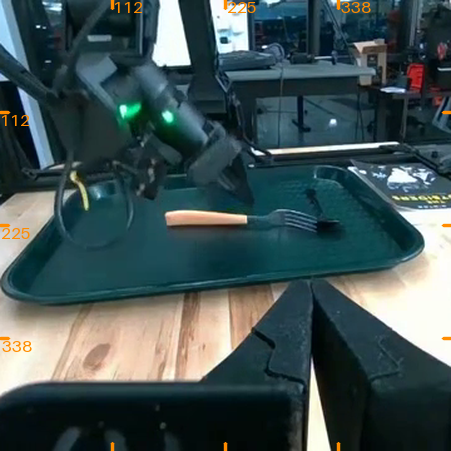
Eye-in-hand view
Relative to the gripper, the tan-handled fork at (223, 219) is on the left.
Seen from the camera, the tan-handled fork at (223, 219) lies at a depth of 55 centimeters.
